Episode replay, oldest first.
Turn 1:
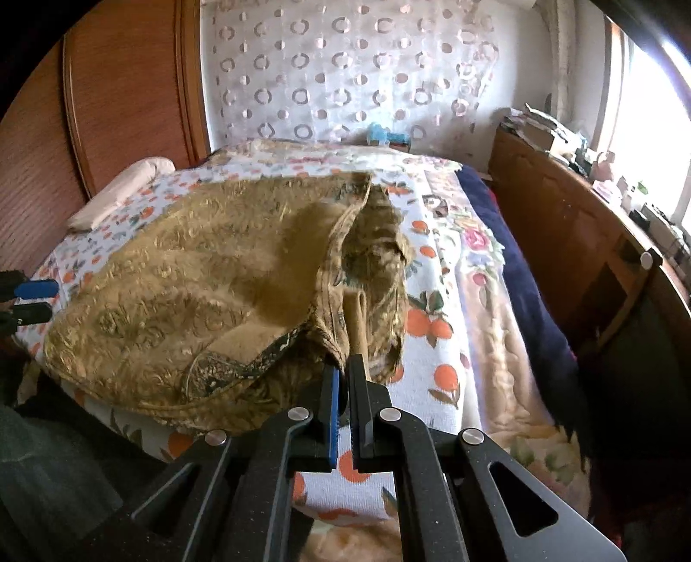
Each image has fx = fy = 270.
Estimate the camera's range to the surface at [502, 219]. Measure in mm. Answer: 923
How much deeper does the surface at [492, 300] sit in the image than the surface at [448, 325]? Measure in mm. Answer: 378
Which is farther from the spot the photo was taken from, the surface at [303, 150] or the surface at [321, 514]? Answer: surface at [303, 150]
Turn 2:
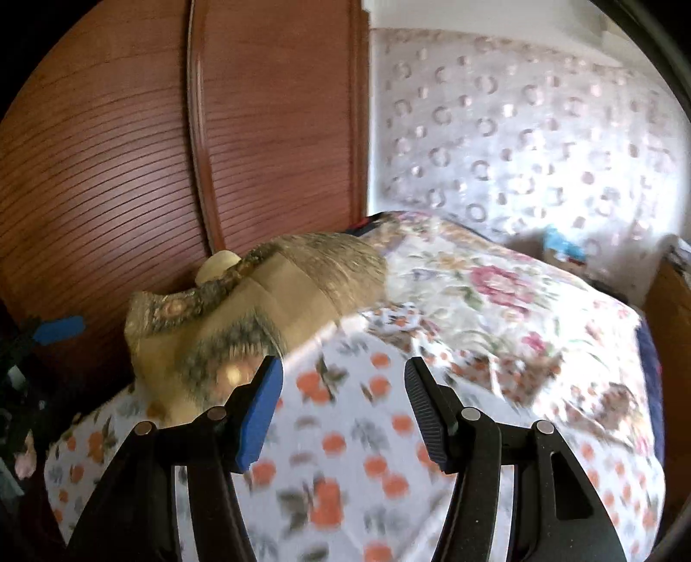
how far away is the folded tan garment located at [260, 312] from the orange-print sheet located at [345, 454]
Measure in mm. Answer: 160
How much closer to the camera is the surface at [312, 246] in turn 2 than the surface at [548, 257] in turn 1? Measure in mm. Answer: 745
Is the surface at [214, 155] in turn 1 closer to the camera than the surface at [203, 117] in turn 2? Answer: Nope.
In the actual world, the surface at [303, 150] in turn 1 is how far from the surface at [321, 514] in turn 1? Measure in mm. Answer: 1511
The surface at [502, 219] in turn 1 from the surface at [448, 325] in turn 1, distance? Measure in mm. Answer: 956
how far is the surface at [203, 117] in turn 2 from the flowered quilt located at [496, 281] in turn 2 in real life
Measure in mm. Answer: 1064
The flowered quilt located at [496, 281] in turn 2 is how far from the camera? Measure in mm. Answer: 871
